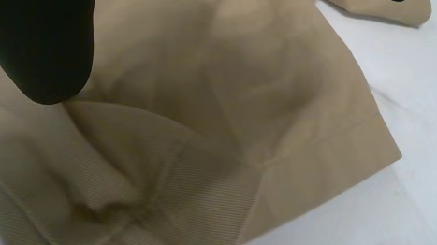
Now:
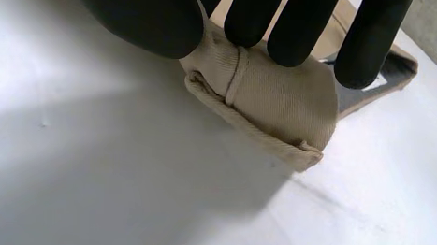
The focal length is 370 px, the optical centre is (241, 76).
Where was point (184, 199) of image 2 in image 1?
[296, 85]
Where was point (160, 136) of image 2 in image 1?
[281, 47]
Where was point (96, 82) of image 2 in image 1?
[243, 13]
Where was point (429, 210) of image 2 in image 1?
out of view
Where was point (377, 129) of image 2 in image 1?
out of view
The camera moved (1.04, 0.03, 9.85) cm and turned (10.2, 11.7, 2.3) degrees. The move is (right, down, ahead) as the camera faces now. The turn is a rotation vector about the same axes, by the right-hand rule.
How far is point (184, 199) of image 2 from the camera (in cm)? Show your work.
Match in image 1: (296, 85)
Lens distortion: small
Without the rotation = (296, 85) rotated by (-10.2, -11.7, -2.3) degrees = (222, 151)
Parallax in y = 151 − 199 = -48 px
Pixels from centre = 151 − 76 = 75 px
Depth = (focal length × move down − pixels from centre × move ahead) ÷ parallax = (370 × 0.03 − 75 × 9.85) ÷ (-48) = (11.1 − 738.75) ÷ (-48) = -727.65 ÷ (-48) = 15.2 cm
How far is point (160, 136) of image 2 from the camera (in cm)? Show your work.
Match in image 1: (281, 47)
Lens distortion: small
Without the rotation = (281, 47) rotated by (-10.2, -11.7, -2.3) degrees = (205, 113)
Parallax in x = 205 − 160 = 45 px
Pixels from centre = 205 − 241 = -36 px
Depth = (focal length × move right − pixels from centre × move ahead) ÷ parallax = (370 × 1.04 − (-36) × 9.85) ÷ 45 = (384.8 − (-354.6)) ÷ 45 = 739.4 ÷ 45 = 16.4 cm
